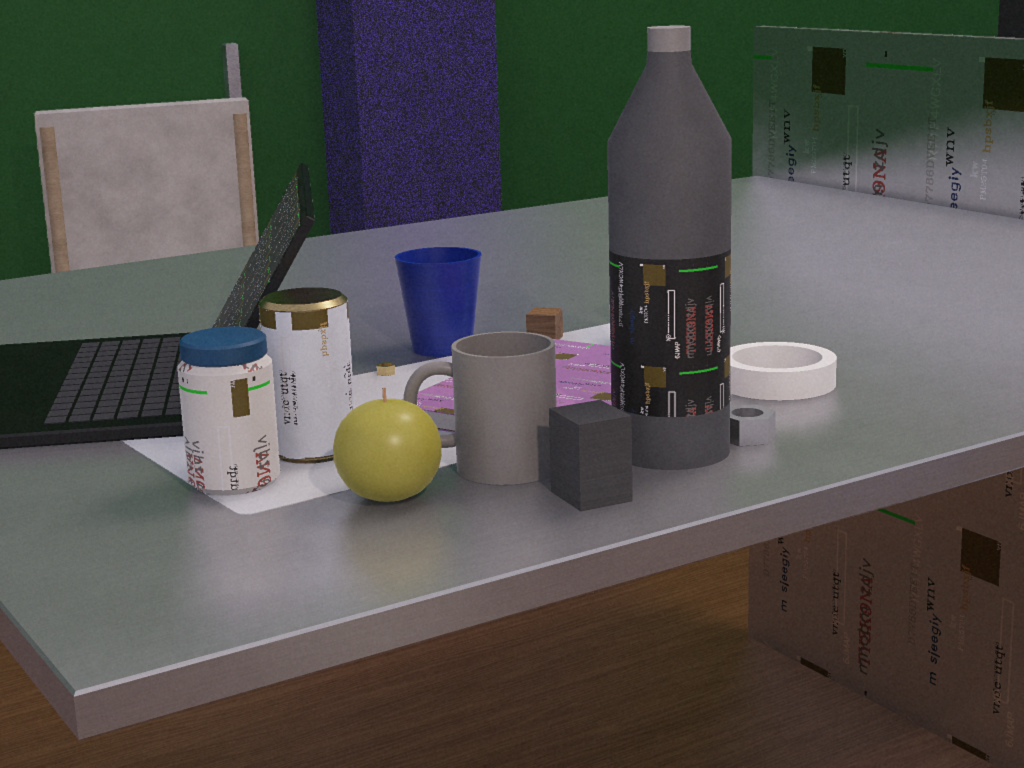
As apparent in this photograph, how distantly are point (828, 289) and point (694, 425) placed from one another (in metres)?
0.606

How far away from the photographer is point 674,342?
1.131 m

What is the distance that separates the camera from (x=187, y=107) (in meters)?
3.209

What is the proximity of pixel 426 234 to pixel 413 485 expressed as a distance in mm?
1034

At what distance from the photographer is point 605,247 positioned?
77.40 inches

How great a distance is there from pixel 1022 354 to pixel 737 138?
2937mm

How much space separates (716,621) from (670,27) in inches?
70.79

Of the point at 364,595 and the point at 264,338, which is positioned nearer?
the point at 364,595

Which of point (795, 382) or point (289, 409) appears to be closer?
point (289, 409)

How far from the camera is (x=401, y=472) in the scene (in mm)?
1079

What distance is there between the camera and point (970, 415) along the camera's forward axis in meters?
1.260

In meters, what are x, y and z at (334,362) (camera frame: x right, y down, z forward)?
(-0.131, -0.016, 1.180)

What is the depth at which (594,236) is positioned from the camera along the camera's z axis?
6.686 feet

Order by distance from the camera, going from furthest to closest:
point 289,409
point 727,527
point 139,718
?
point 289,409
point 727,527
point 139,718

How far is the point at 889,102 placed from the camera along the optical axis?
2.219m

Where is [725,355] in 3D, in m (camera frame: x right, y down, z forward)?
(0.154, -0.021, 1.155)

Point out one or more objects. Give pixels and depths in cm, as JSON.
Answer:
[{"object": "block", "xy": [591, 454], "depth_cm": 107.4}, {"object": "bottle", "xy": [671, 262], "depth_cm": 111.5}]

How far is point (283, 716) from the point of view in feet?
8.132
